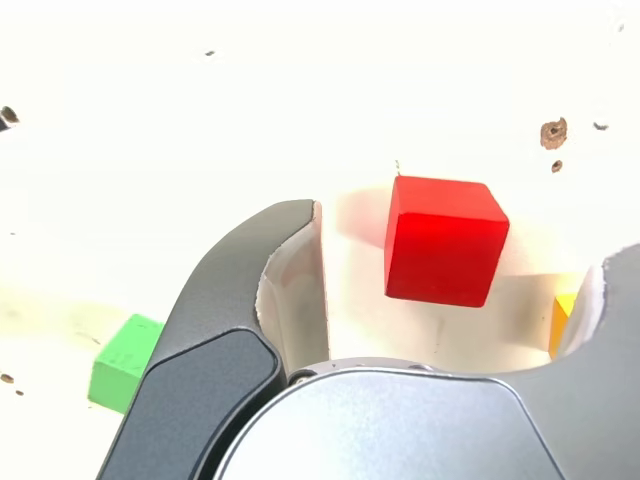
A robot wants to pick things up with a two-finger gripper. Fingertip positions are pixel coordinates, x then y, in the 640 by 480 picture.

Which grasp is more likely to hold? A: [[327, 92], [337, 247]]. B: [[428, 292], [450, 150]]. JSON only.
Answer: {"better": "B", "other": "misses"}

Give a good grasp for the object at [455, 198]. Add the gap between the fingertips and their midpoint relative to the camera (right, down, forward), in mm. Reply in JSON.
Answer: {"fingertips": [[348, 224], [525, 236]], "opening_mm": 79, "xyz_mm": [54, -4, 177]}

